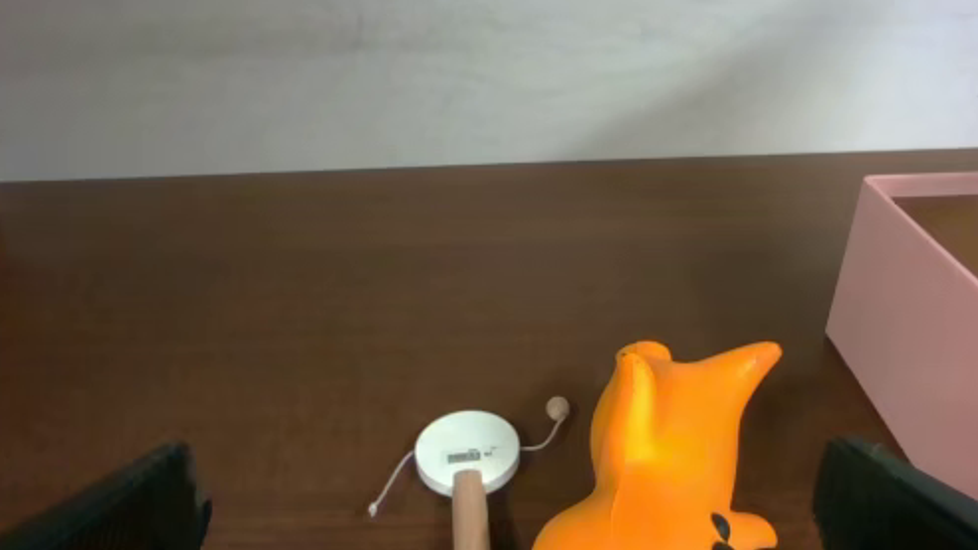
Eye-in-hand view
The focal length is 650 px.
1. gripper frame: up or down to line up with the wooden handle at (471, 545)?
Down.
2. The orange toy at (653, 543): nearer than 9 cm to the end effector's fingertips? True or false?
False.
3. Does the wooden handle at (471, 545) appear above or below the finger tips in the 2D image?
Below.
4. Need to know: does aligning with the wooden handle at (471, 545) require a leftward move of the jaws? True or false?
True.
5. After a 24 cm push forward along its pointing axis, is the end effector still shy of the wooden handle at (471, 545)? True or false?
False.
